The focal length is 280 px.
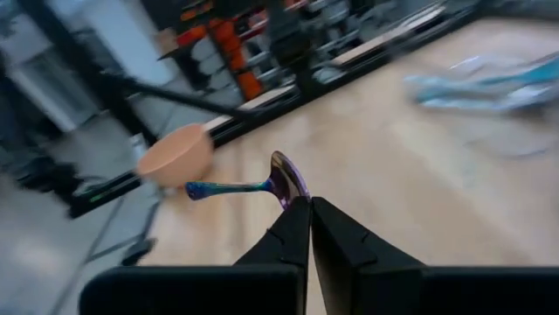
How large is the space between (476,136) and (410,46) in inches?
12.59

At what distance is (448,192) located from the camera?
11.20 inches

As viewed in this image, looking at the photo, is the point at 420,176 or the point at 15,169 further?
the point at 15,169

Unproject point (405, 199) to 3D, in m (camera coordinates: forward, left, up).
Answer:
(0.300, -0.133, -0.044)

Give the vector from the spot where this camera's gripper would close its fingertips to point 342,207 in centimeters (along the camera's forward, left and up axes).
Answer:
(22.2, -6.2, -3.8)

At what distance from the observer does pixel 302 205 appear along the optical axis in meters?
0.095

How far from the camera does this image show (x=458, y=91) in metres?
0.389

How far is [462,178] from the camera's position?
29.0 centimetres

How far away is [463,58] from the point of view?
463 mm

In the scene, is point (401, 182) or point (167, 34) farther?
point (167, 34)

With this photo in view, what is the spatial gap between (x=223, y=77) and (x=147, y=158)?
91.83 inches

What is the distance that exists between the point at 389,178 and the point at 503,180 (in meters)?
0.107

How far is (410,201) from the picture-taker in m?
0.296

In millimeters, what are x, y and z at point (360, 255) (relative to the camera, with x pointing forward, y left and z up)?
(62, -18, -21)

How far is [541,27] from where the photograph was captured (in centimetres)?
43.1

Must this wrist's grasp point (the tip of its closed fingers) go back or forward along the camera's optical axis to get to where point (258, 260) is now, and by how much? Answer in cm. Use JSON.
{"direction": "back", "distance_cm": 4.9}

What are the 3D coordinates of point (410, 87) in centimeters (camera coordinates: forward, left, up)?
(46.8, -21.5, 12.0)

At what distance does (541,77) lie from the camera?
334 mm

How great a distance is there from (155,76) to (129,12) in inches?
39.74

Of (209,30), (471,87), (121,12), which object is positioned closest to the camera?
(471,87)

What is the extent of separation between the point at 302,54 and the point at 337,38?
1733 millimetres

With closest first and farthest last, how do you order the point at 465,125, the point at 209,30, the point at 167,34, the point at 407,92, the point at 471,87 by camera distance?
1. the point at 465,125
2. the point at 471,87
3. the point at 407,92
4. the point at 209,30
5. the point at 167,34

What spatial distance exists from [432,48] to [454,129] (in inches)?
10.48

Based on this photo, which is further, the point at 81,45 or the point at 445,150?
the point at 81,45

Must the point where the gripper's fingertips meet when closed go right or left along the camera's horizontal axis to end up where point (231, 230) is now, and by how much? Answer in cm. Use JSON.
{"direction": "left", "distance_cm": 7.9}

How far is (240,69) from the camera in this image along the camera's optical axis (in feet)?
8.641

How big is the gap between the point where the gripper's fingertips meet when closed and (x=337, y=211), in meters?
0.021
